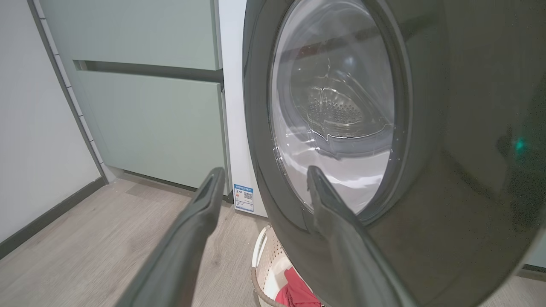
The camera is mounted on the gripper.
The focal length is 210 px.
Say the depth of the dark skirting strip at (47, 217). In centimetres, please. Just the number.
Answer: 70.0
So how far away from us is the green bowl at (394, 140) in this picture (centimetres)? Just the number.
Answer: Not visible.
